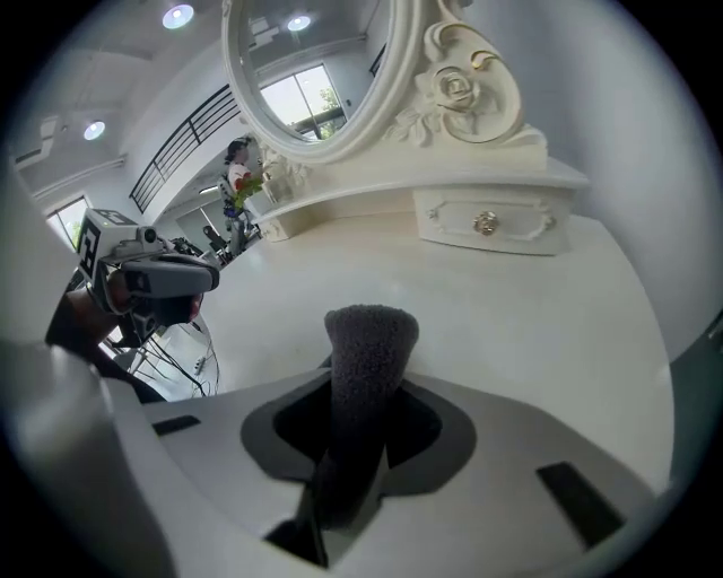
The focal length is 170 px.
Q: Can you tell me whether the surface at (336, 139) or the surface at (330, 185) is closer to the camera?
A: the surface at (336, 139)
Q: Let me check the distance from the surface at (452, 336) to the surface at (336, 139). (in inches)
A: 15.2 inches
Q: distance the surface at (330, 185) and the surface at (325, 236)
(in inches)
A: 5.5 inches
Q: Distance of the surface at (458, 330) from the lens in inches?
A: 4.8 inches
